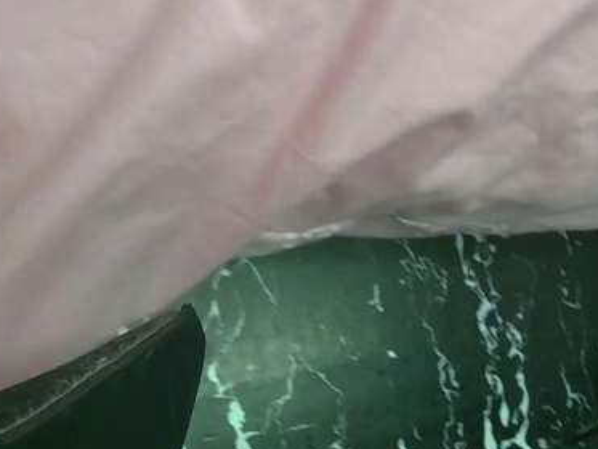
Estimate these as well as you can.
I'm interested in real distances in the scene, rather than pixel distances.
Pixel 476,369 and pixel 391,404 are 7 centimeters apart.
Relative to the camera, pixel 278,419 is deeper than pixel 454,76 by 16 centimeters.
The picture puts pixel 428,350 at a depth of 42 centimeters.
